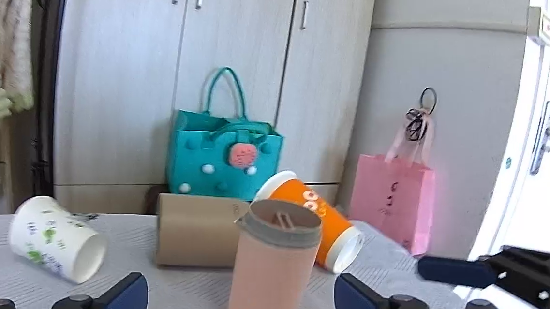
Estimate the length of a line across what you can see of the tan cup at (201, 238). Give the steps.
Physical span: about 7.5 cm
Endpoints: (200, 267), (203, 196)
Apparent span = sqrt((203 - 200)^2 + (267 - 196)^2) = 71 px
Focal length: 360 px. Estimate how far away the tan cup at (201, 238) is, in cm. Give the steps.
Depth = focal length * physical span / apparent span = 360 * 7.5 / 71 = 38.0 cm
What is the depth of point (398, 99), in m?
1.126
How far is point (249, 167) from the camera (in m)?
0.966
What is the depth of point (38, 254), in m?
0.303
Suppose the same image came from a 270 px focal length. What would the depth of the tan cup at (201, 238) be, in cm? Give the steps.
Depth = focal length * physical span / apparent span = 270 * 7.5 / 71 = 28.5 cm
